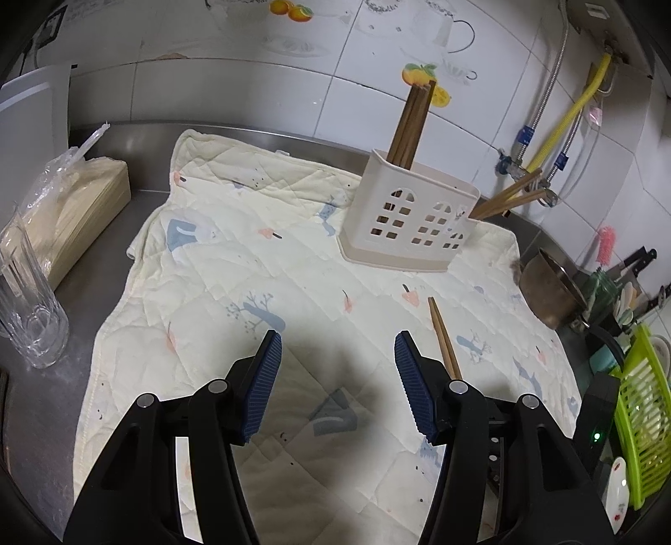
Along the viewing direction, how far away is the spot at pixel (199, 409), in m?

0.062 metres

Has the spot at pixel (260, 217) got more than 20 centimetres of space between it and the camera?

yes

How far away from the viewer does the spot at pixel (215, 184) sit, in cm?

34.0 centimetres

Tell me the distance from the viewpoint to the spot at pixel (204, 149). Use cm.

30.5 centimetres

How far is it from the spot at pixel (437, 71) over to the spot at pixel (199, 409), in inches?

19.2 inches

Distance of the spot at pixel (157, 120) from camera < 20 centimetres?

no

